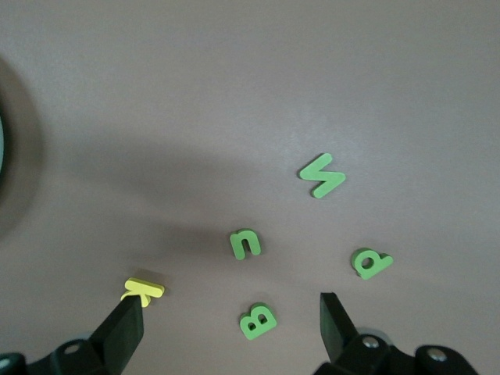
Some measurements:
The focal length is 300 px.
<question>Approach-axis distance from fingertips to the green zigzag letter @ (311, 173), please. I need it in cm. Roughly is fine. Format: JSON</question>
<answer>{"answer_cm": 10}</answer>
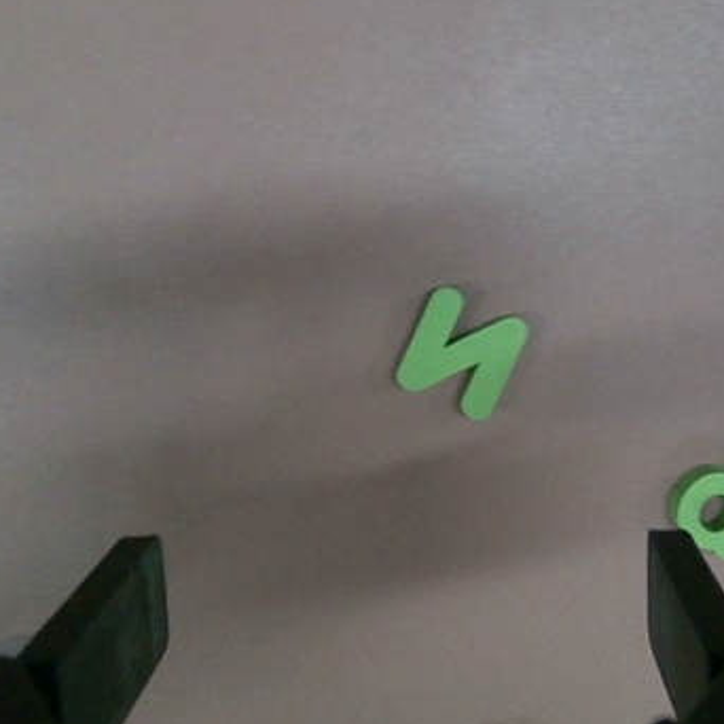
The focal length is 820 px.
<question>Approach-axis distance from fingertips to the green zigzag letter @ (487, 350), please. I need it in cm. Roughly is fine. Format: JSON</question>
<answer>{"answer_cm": 7}</answer>
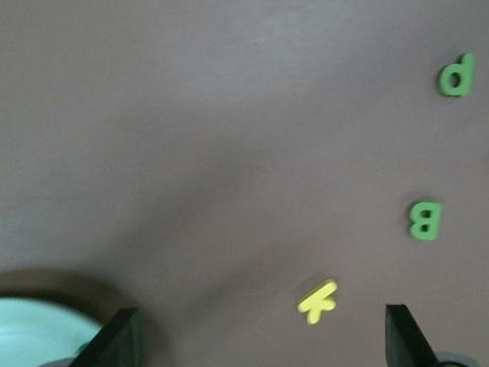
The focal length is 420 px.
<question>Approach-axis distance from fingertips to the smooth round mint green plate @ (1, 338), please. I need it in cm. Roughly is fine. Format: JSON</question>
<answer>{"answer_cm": 13}</answer>
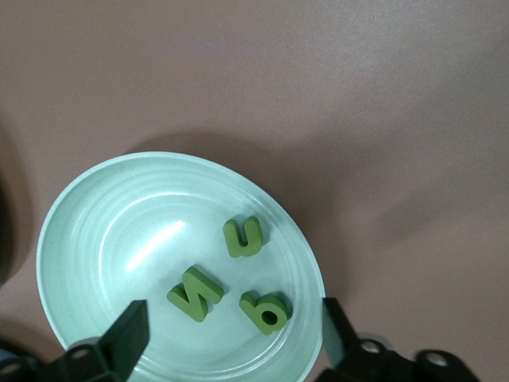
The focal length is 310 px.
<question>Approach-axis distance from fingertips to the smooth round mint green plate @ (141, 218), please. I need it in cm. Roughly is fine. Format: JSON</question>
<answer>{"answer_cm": 6}</answer>
